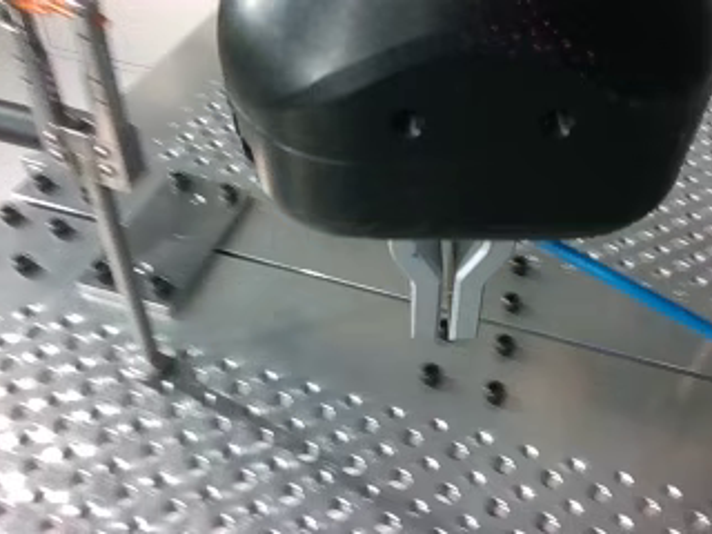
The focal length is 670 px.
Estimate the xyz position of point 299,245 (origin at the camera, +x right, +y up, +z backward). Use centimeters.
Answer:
(-3.1, 1.2, -37.7)

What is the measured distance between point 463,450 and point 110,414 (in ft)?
0.502

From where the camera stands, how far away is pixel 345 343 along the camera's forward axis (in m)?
0.329

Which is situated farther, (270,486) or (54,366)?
(54,366)

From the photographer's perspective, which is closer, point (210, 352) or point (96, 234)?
point (210, 352)

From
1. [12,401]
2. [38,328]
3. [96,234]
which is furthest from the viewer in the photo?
[96,234]

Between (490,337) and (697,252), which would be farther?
(697,252)

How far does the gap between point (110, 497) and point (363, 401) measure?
110 millimetres

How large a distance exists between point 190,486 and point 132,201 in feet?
0.607

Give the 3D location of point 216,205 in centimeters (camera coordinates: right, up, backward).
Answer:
(-7.9, 3.5, -39.2)

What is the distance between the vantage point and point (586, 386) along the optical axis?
0.316 meters

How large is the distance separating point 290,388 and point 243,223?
11.7 cm

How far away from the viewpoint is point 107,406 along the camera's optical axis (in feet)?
0.982

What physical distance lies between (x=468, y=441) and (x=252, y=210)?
186mm

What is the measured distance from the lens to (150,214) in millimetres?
384

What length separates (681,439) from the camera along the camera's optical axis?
0.296 m

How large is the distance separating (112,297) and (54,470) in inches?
3.65

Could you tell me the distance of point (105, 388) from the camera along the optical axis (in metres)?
0.306

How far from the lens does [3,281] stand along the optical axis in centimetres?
34.9

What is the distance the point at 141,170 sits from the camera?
24.0 centimetres

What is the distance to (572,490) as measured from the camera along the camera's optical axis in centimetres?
27.7

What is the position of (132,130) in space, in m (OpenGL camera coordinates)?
(-0.074, 0.045, -0.232)

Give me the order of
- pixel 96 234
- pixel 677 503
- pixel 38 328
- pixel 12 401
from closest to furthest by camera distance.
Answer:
pixel 677 503 → pixel 12 401 → pixel 38 328 → pixel 96 234
